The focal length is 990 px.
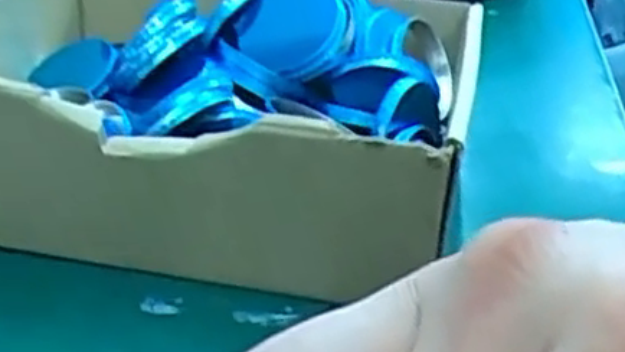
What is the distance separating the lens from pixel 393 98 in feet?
1.26

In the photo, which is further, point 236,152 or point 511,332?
point 236,152

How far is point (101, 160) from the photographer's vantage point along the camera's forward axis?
0.35m

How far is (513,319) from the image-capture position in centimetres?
13.2

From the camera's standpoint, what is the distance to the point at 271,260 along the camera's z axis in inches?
14.89

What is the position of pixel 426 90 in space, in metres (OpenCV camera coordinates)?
(0.046, -0.034, 0.402)

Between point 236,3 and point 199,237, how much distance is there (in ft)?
0.36

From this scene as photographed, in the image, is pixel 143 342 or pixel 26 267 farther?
pixel 26 267

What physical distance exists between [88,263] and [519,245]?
0.870 ft

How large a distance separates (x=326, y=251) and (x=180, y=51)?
0.11 metres

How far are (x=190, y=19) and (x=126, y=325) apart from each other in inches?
5.92

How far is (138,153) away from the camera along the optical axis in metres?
0.35

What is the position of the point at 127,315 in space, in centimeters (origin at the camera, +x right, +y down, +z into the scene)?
(-6.5, 4.9, 34.7)

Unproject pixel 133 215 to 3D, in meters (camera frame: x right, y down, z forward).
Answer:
(-0.066, 0.015, 0.364)

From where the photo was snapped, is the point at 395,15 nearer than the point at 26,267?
No

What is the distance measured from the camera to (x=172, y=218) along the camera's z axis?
1.195 feet

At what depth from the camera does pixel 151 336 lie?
1.100ft

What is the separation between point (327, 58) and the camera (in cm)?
41.3

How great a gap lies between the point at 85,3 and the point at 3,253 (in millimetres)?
162

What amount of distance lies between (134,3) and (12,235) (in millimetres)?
171

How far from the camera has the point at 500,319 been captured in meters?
0.13

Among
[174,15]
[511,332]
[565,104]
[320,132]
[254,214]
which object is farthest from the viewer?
[565,104]

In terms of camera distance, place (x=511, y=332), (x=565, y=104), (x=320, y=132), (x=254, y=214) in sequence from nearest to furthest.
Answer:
(x=511, y=332) → (x=320, y=132) → (x=254, y=214) → (x=565, y=104)
